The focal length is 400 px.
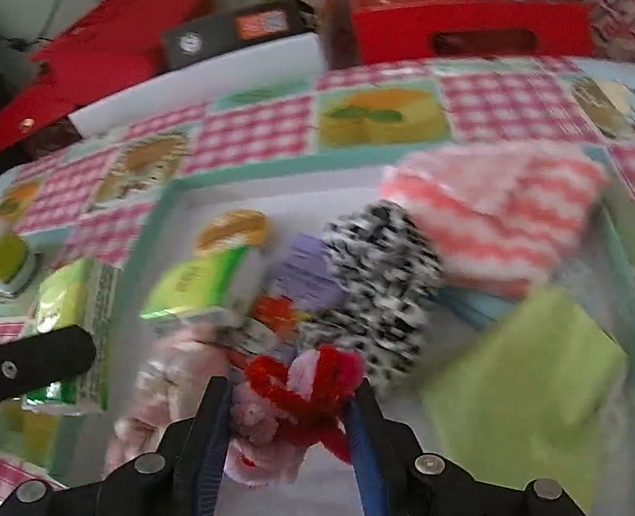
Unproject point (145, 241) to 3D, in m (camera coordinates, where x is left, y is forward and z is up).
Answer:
(0.120, 0.263, 0.013)

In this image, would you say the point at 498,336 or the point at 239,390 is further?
the point at 498,336

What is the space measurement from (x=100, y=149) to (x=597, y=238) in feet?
1.707

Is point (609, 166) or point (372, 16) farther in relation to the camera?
point (372, 16)

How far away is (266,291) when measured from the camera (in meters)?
0.217

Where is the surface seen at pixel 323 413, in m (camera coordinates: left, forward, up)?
(-0.002, 0.110, -0.045)

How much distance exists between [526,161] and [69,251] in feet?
1.242

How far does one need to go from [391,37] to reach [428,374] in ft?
1.416

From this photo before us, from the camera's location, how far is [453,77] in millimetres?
350

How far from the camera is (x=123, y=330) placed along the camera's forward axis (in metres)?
0.232

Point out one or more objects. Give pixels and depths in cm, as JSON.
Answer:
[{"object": "green cloth", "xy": [525, 384], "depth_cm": 14.7}, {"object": "tray", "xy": [296, 515], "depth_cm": 15.0}, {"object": "pink plush", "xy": [171, 378], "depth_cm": 17.9}, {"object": "pink striped cloth", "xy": [499, 221], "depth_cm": 17.1}]

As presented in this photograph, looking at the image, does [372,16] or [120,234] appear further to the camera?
[372,16]

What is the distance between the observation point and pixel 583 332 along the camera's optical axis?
0.477 feet

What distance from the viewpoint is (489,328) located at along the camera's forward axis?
0.166 metres

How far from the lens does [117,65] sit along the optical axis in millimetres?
468

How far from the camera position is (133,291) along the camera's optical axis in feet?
0.810

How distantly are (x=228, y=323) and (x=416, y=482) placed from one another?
138 mm

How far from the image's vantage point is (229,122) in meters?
0.390
